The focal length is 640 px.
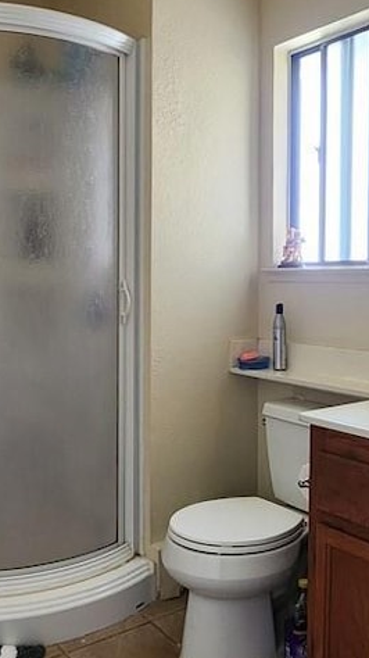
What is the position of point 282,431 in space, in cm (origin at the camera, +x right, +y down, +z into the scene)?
(33, 34, 218)

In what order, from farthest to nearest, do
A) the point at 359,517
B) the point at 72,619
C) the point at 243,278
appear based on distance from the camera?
the point at 243,278 → the point at 72,619 → the point at 359,517

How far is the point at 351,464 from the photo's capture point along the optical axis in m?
1.59

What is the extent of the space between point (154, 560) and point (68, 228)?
125cm

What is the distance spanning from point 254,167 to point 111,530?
152 cm

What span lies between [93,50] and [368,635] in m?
1.97

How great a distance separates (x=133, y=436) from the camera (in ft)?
7.97

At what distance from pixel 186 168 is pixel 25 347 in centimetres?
88

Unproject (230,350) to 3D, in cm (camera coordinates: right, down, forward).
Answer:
(18, 8, 257)

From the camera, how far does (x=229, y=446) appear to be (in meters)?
2.59

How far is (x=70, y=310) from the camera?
7.37 feet

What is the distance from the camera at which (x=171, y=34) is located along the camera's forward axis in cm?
229

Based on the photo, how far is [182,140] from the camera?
7.72 ft

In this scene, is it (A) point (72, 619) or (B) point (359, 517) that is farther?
(A) point (72, 619)

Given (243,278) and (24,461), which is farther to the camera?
(243,278)

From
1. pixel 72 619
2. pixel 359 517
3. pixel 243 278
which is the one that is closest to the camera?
pixel 359 517

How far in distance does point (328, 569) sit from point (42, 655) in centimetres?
96

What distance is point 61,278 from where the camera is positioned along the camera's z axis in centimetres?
222

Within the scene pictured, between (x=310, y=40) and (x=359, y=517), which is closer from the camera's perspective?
(x=359, y=517)

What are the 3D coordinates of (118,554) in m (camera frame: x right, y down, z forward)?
(-0.24, 0.82, 2.40)

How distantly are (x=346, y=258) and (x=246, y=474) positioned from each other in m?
0.96

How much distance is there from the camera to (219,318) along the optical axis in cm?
253

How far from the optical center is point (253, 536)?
1.93 m
